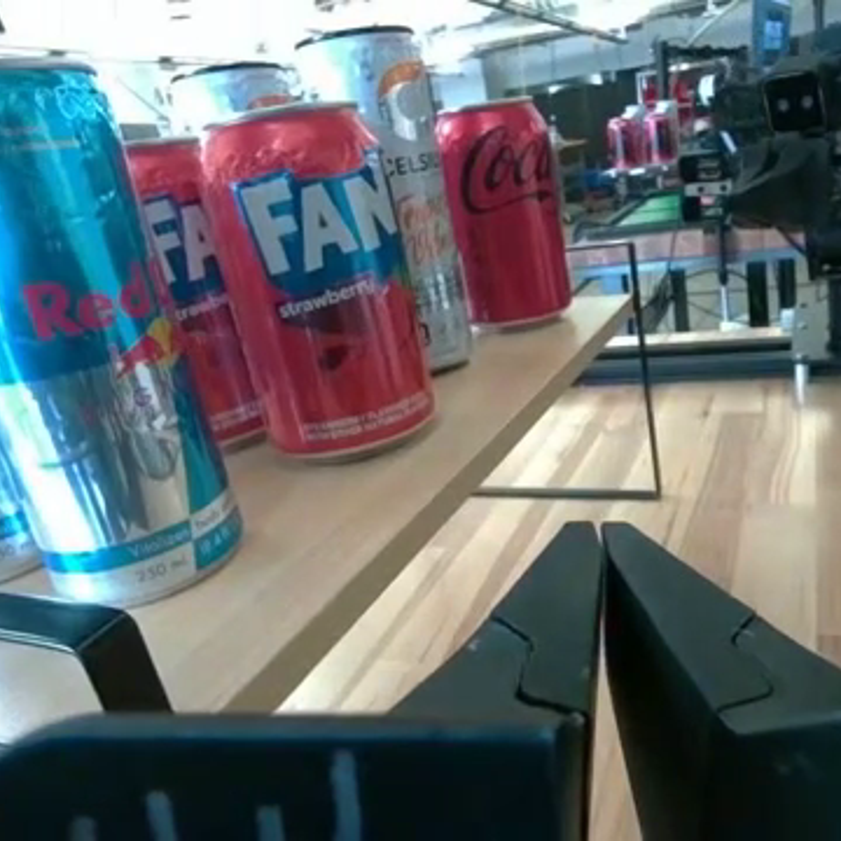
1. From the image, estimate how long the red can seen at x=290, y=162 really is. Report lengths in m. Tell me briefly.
Maybe 0.115 metres.
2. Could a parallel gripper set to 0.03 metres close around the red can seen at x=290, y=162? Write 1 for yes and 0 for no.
0
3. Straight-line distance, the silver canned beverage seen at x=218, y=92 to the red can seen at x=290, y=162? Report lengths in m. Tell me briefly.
~0.141 metres
